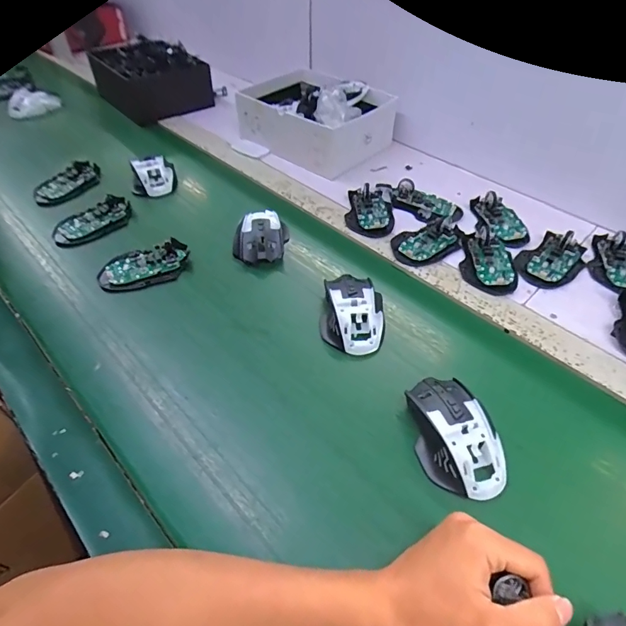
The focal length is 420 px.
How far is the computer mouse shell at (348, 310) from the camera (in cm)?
48.9
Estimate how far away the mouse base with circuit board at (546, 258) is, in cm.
56.5
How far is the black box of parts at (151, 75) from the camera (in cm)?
91.3
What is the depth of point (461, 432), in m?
0.365
